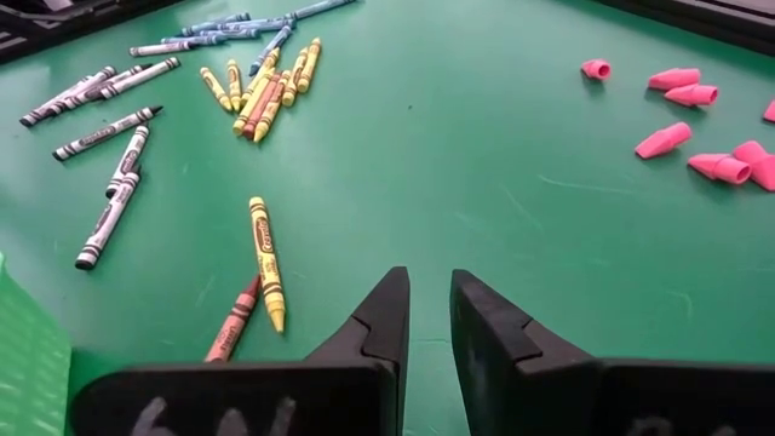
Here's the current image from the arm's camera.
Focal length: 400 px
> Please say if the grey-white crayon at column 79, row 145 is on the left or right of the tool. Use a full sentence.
Compared with the jaws, the grey-white crayon at column 79, row 145 is off to the left.
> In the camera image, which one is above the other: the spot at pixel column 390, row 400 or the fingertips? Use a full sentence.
In the camera image, the fingertips are above the spot at pixel column 390, row 400.
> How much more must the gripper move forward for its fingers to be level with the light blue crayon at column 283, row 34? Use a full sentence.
Along where the gripper points, the separation between its tips and the light blue crayon at column 283, row 34 is 364 millimetres.
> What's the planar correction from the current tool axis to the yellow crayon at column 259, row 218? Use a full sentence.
It's 91 millimetres to the left and 24 millimetres down in the gripper's frame.
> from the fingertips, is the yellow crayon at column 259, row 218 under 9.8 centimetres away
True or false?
False.
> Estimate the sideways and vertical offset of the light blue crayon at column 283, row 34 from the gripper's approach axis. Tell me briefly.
Move 128 millimetres to the left and 96 millimetres up.
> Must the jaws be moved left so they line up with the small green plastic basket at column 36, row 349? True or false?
True.
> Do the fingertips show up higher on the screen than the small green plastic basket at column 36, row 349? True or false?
True.
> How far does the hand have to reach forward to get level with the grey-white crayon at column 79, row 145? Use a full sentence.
Along where the gripper points, the separation between its tips and the grey-white crayon at column 79, row 145 is 238 millimetres.
